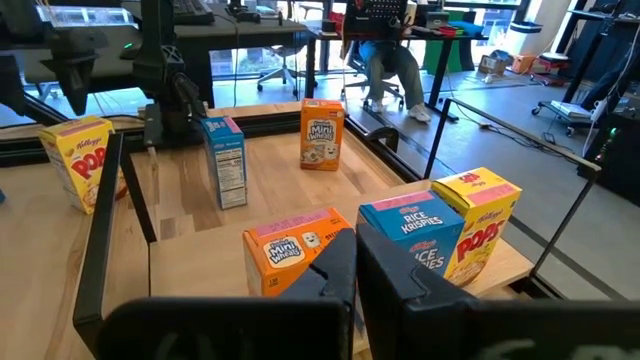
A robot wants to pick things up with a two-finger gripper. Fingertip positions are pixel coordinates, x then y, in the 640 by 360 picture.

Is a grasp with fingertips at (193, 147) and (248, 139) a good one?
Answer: Yes

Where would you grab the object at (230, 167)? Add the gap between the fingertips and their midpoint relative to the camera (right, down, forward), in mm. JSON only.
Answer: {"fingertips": [[196, 151], [248, 141]], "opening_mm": 76, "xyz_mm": [-148, -50, 471]}

